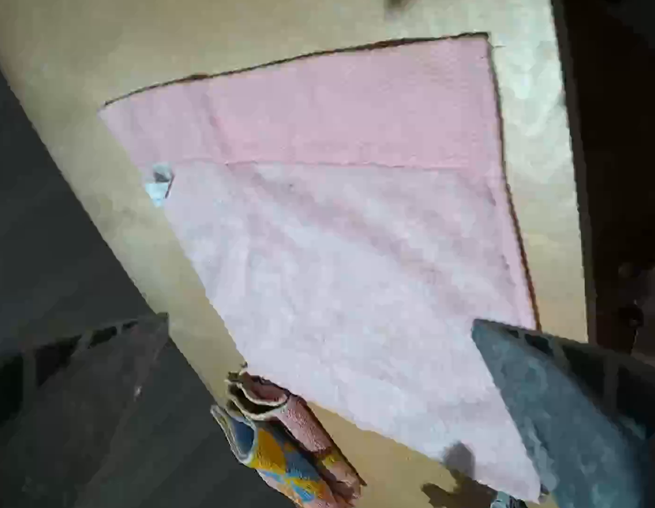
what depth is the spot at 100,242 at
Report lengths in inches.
roughly 43.9 inches
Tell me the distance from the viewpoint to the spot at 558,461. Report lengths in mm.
roughly 81 millimetres
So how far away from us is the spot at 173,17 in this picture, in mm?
roughly 249 millimetres
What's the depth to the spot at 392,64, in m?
roughly 0.182 metres
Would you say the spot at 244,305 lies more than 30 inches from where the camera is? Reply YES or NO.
NO
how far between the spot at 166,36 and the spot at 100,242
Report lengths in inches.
roughly 38.5 inches
